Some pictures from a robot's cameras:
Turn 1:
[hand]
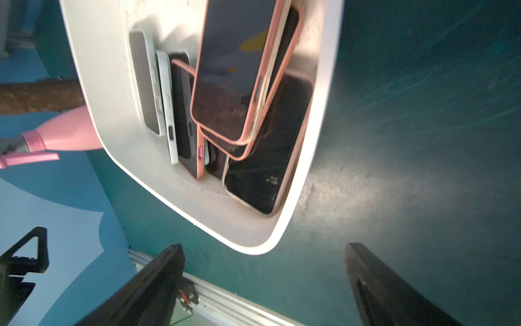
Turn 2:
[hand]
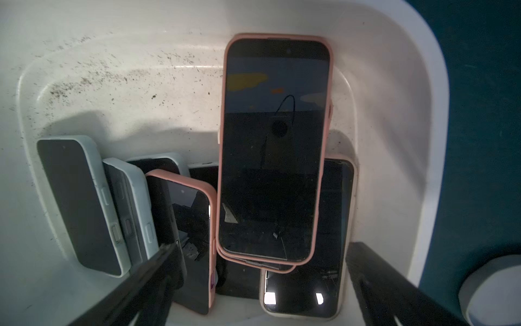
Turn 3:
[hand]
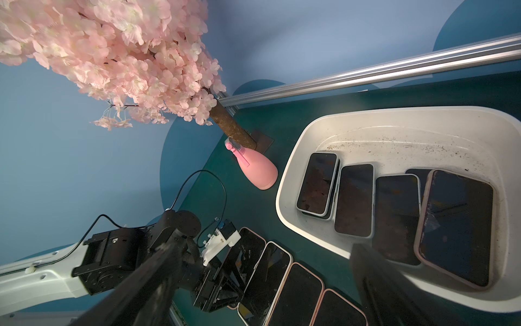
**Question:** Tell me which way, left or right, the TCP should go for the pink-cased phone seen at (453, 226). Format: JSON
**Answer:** {"estimate": "right"}

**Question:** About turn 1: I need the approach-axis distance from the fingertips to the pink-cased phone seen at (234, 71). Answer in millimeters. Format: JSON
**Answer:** {"estimate_mm": 111}

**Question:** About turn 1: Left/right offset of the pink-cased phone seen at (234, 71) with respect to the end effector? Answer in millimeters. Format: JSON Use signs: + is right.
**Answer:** {"right_mm": -29}

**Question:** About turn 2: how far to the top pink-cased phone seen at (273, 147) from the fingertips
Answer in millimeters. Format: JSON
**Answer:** {"estimate_mm": 72}

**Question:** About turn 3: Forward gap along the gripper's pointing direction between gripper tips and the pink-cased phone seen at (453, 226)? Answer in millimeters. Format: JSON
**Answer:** {"estimate_mm": 138}

